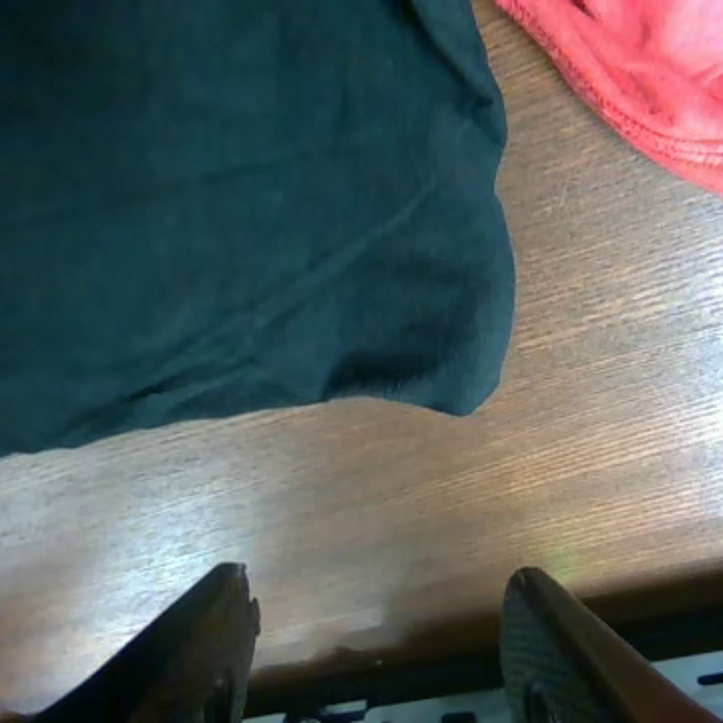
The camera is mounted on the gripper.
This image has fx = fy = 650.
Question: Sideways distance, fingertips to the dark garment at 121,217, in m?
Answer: 0.098 m left to line up with the dark garment at 121,217.

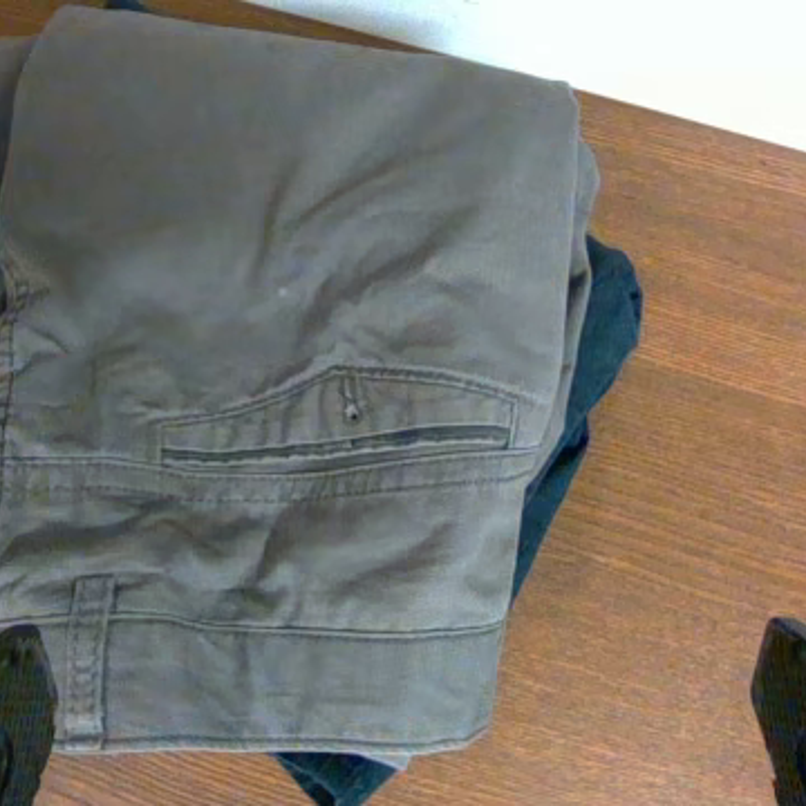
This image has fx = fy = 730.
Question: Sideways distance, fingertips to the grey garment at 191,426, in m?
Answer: 0.077 m left to line up with the grey garment at 191,426.

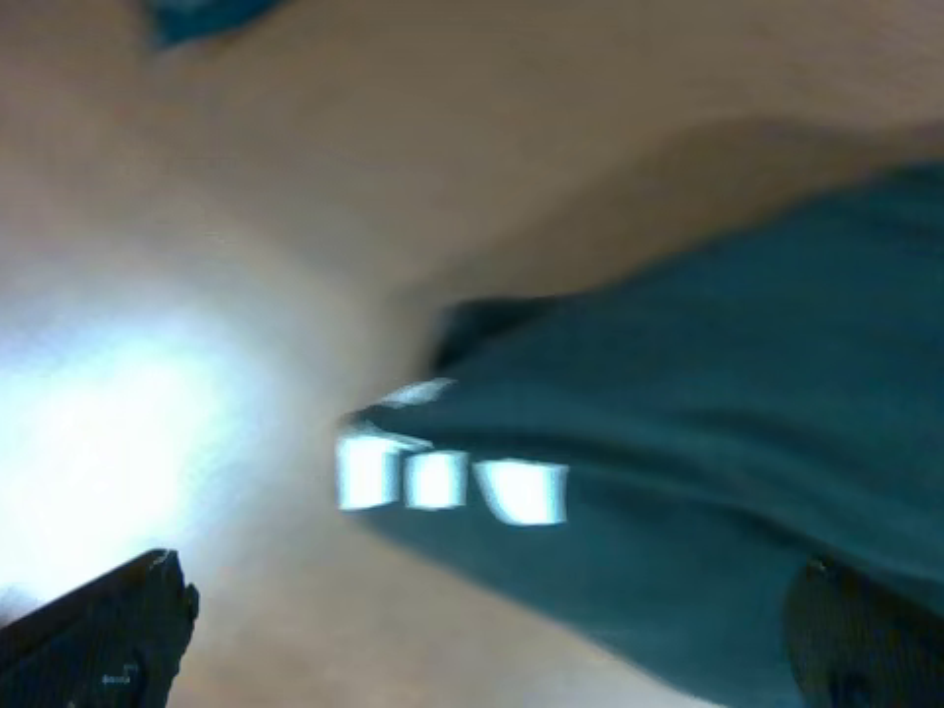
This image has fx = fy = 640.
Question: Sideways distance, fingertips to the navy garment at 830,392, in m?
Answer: 0.114 m right to line up with the navy garment at 830,392.

